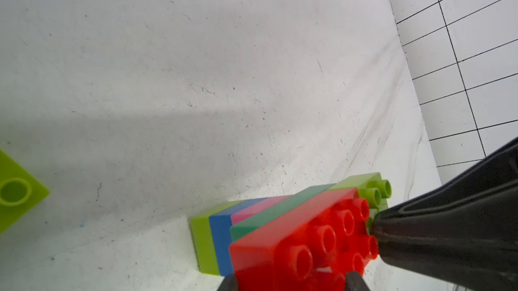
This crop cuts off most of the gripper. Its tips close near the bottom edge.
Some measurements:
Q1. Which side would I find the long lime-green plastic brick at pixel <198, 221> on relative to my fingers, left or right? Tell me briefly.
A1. Left, that's it.

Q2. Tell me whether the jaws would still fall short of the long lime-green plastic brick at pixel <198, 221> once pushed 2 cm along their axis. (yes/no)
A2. yes

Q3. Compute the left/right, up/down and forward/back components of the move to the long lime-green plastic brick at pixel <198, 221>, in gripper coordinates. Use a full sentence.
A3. Move 5.1 cm to the left, 2.8 cm down and 5.6 cm forward.

